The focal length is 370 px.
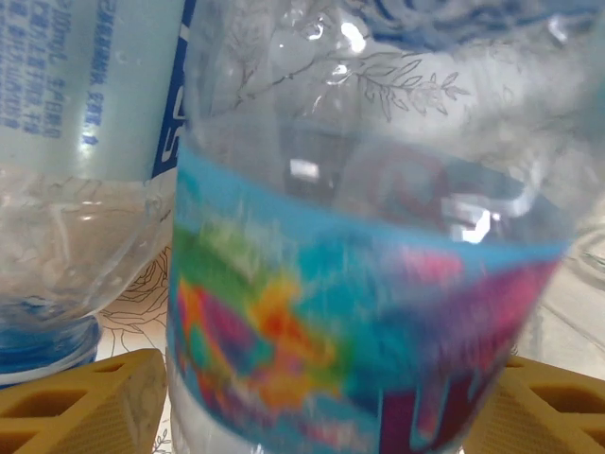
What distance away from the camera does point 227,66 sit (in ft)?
0.317

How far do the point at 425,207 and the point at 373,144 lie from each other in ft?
0.075

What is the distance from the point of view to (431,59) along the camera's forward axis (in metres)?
0.099

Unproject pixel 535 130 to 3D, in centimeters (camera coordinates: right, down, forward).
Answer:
(6.8, -2.8, 10.5)

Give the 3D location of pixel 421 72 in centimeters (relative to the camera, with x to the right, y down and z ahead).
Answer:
(3.3, -4.2, 9.9)

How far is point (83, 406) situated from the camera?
0.065 meters

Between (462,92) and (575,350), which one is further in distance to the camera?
(575,350)

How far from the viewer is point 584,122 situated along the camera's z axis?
10.4 centimetres

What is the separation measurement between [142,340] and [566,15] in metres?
0.149

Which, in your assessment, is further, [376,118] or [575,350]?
[575,350]

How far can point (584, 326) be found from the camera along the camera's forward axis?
0.123m

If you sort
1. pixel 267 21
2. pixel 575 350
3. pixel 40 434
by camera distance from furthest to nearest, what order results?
1. pixel 575 350
2. pixel 267 21
3. pixel 40 434

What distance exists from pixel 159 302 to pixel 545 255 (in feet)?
0.386

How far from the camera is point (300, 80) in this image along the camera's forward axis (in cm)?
9.9

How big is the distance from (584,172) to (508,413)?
80 millimetres

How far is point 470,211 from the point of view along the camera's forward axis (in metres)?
0.105

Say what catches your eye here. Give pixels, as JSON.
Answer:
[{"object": "multicoloured label", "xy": [369, 313]}]

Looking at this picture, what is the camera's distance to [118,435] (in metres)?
0.072
